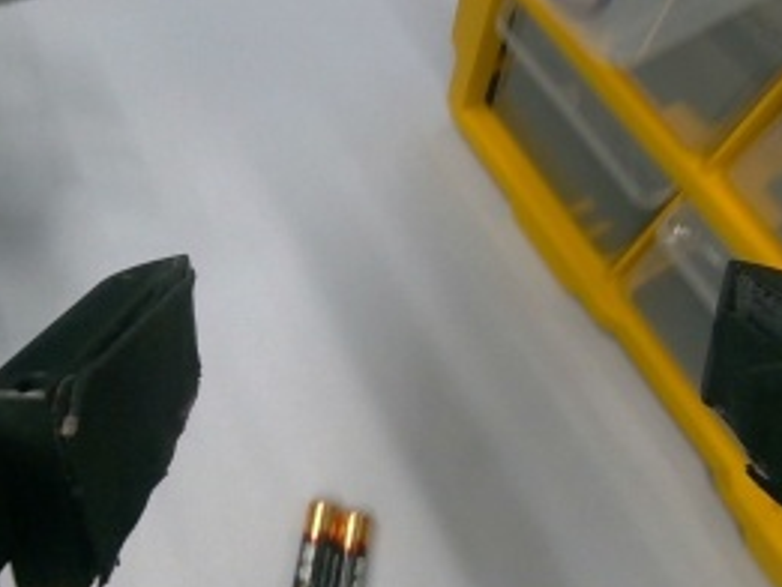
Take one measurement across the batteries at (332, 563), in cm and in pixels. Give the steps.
True size ≈ 2.9 cm
Edges: (298, 557), (365, 570)
Apparent size = √((365 − 298)² + (570 − 557)²) = 68 px
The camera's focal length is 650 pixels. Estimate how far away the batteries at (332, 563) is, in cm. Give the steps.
Distance = focal length × true size / apparent size = 650 × 2.9 / 68 = 27.7 cm
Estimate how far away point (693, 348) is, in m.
0.287
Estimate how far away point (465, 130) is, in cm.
36.6
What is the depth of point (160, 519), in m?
0.284
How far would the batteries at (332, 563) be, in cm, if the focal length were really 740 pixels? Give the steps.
Distance = focal length × true size / apparent size = 740 × 2.9 / 68 = 31.6 cm
